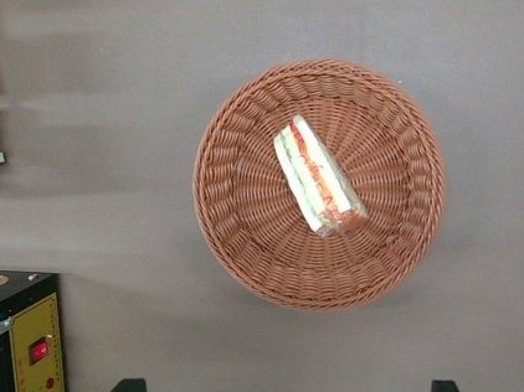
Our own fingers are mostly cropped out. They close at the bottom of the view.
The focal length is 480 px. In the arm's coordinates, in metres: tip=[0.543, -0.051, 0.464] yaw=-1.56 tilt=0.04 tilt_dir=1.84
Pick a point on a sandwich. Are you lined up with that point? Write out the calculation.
Sandwich: pixel (317, 178)
Going straight down, the gripper lands at: (326, 227)
Gap right in the image ~ -0.010 m
Gap up in the image ~ 0.049 m
Image right, in the arm's axes = (cos(yaw), sin(yaw)) = (cos(-1.56), sin(-1.56)) = (0.011, -1.000)
Image up, in the arm's axes = (-sin(yaw), cos(yaw)) = (1.000, 0.011)
Move = gap right * image right + gap up * image up = -0.010 * (0.011, -1.000) + 0.049 * (1.000, 0.011) = (0.049, 0.011) m
Target = tip + move = (0.543, -0.051) + (0.049, 0.011) = (0.592, -0.040) m
Length of the move = sqrt(0.049**2 + 0.011**2) = 0.050 m
Lined up (within 0.02 m)? 0.050 >= 0.02, so no
